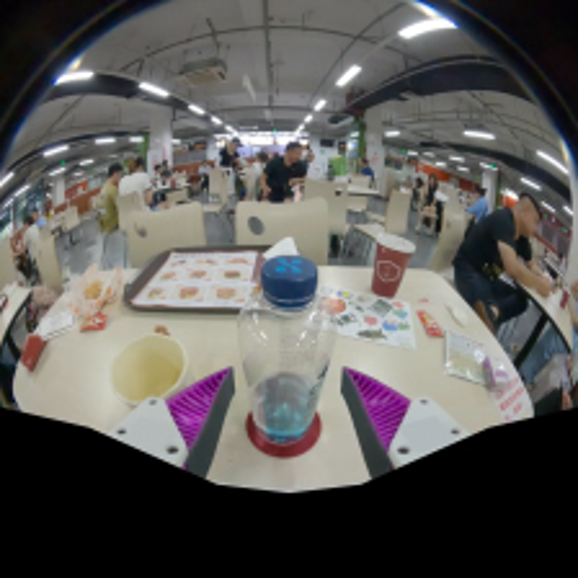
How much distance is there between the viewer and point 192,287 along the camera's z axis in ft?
1.533

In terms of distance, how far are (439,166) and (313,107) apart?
4806 millimetres

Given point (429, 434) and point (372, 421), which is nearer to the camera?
point (429, 434)

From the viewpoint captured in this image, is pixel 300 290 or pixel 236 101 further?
pixel 236 101

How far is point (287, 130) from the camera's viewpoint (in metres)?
6.238

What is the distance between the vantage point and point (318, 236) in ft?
2.655

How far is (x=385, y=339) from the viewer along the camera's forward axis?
36.5 centimetres

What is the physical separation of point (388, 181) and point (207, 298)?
6.697 m

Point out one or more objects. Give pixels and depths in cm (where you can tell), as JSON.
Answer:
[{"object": "red paper cup", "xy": [390, 261], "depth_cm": 42.7}, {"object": "seated person", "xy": [507, 251]}, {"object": "red round coaster", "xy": [285, 450], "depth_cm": 20.3}, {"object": "light round tabletop", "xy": [104, 388]}, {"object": "pale yellow-green plastic bowl", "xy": [148, 367], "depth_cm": 21.2}, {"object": "blue cap", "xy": [290, 282], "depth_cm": 9.6}]

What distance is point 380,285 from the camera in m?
0.468

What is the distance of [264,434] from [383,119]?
25.031 ft

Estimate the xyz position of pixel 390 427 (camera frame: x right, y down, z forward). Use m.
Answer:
(0.043, 0.060, 0.076)

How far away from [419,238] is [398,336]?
3.792 meters

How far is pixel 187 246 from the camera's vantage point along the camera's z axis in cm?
77.1

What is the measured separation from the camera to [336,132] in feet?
20.607

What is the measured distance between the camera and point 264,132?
6323 mm

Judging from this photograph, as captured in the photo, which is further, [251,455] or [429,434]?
[251,455]

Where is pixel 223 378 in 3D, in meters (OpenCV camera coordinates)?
(-0.040, 0.054, 0.123)
